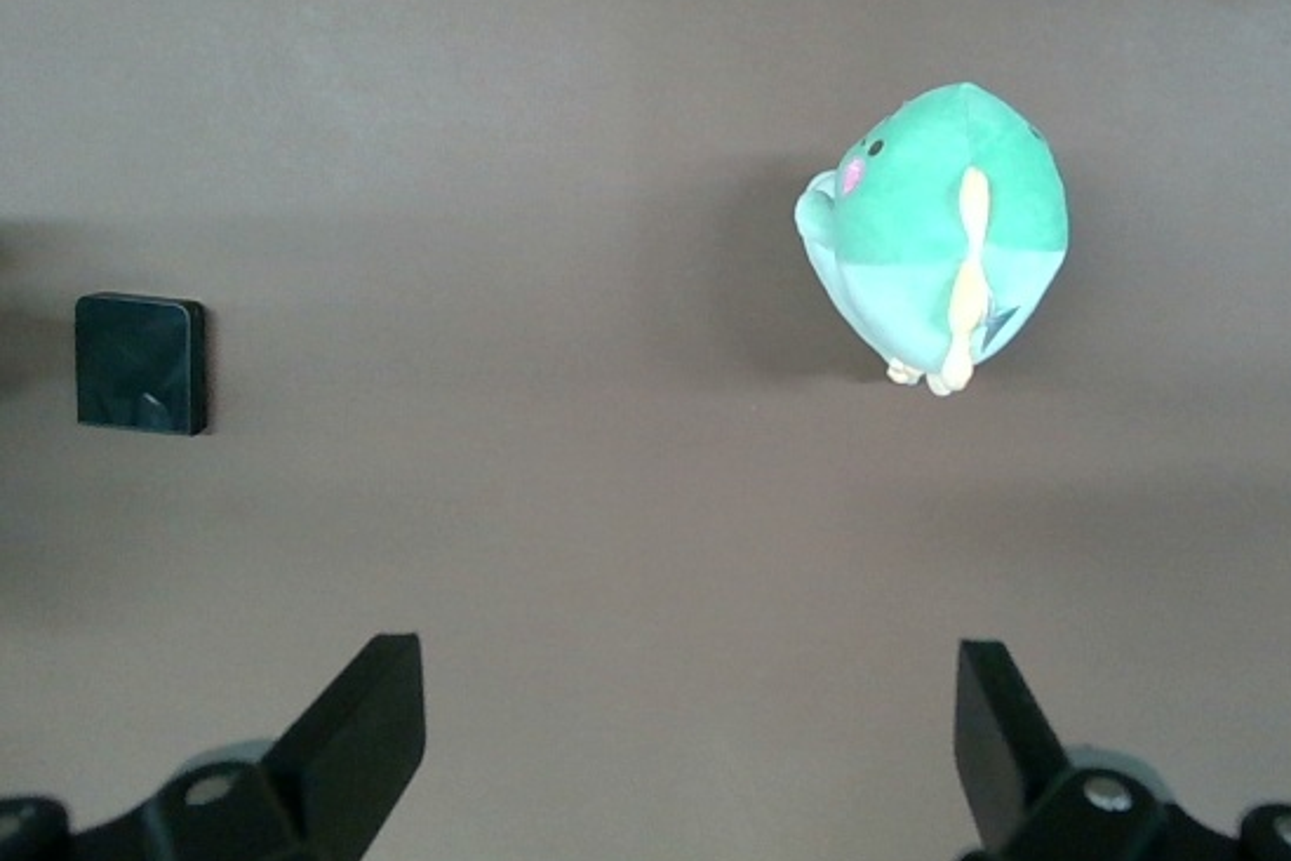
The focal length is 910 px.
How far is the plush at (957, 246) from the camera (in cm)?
40.6
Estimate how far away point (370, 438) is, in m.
0.575
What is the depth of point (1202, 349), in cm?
55.6
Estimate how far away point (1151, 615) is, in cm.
58.2
